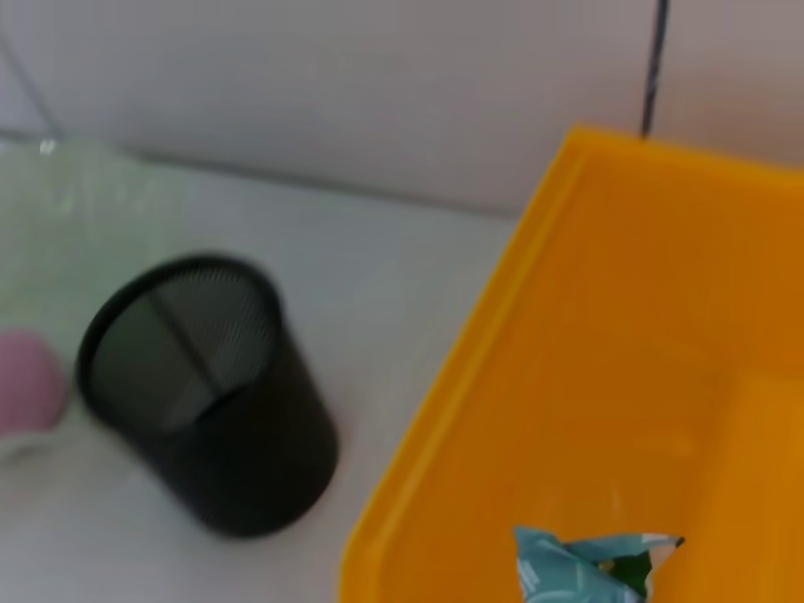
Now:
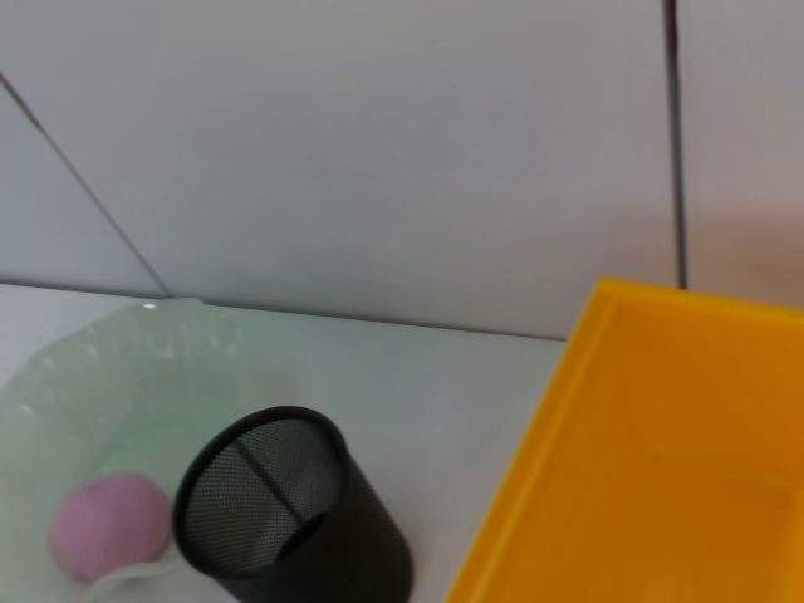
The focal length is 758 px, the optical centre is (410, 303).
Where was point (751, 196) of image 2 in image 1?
[737, 53]
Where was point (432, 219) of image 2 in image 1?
[381, 63]
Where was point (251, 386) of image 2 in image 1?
[164, 247]
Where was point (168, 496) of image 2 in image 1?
[67, 357]
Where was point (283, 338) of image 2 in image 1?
[200, 198]
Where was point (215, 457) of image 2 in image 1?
[126, 310]
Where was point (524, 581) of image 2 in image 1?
[475, 446]
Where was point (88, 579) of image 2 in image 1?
out of view
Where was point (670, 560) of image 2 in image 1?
[611, 436]
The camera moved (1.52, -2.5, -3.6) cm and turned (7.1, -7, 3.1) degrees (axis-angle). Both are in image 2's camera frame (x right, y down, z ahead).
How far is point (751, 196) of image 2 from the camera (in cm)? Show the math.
In image 1: (737, 53)
Lens distortion: small
Corrected for the turn = (737, 53) rotated by (-7.1, 7, -3.1) degrees = (827, 122)
Shift in x = 827 − 751 = 76 px
Pixels from centre = 827 − 410 = 417 px
Depth = (focal length × move right − pixels from centre × move ahead) / shift = (758 × 1.52 − 417 × (-3.6)) / 76 = (1152.16 − (-1501.2)) / 76 = 2653.36 / 76 = 34.9 cm
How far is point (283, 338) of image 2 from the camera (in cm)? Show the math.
In image 1: (200, 198)
Lens distortion: small
Corrected for the turn = (200, 198) rotated by (-7.1, 7, -3.1) degrees = (296, 303)
Shift in y = 303 − 338 = -35 px
Pixels from centre = 303 − 303 = 0 px
Depth = (focal length × move down − pixels from centre × move ahead) / shift = (758 × (-2.5) − 0 × (-3.6)) / (-35) = (-1895 − 0) / (-35) = -1895 / (-35) = 54.1 cm
